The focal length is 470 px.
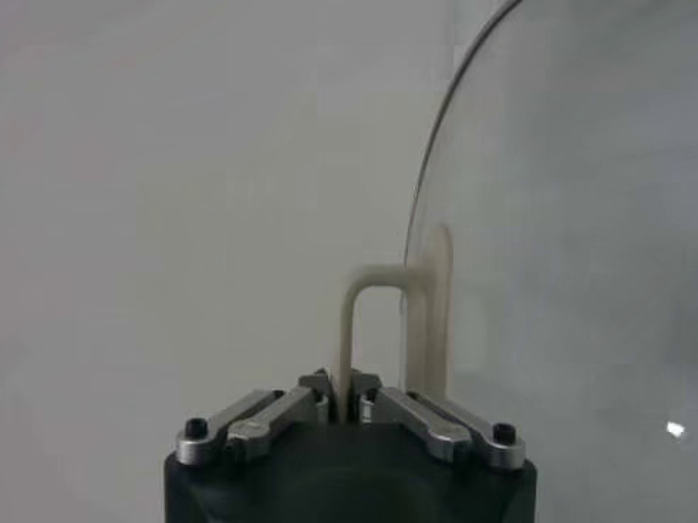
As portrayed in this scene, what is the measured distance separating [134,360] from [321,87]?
1.337ft

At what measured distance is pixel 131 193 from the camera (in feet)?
1.784

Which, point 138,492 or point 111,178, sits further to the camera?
point 138,492

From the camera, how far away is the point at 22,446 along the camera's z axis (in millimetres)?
583

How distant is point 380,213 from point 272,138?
0.156 meters

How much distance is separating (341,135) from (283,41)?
0.408 feet

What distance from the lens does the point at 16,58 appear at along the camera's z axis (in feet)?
1.672

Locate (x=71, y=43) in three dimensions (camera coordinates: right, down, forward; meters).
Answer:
(-0.317, -0.249, 0.512)

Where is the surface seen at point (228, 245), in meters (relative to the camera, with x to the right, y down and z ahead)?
(-0.148, -0.020, 0.562)

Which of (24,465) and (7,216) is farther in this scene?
(24,465)

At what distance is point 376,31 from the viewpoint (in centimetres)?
53.6

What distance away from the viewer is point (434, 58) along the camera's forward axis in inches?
21.50

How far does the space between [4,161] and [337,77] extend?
1.334 feet

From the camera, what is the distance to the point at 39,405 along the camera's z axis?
0.576 metres

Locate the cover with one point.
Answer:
[602, 256]

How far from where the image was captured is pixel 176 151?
540 millimetres

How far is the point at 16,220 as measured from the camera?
1.766 feet
